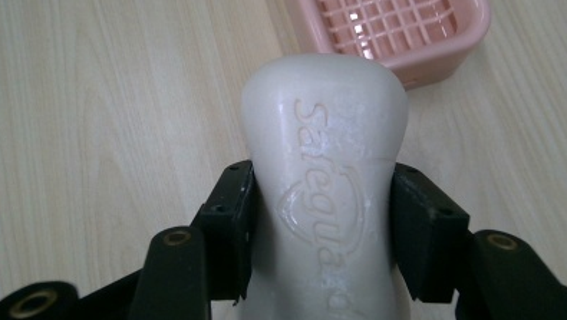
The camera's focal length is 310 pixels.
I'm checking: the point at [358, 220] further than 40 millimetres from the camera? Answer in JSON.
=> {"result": true}
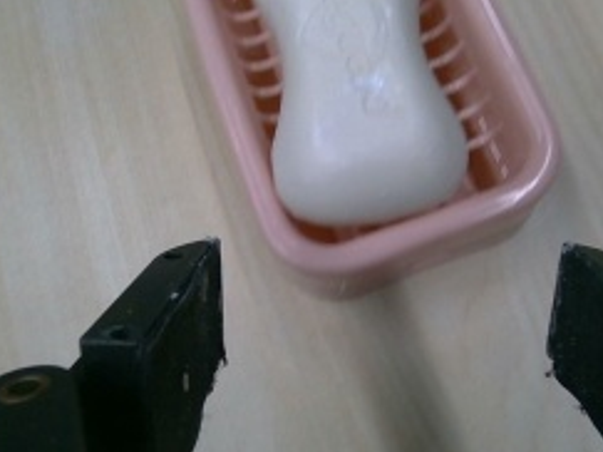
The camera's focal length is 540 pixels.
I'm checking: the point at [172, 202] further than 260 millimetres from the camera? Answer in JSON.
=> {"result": false}
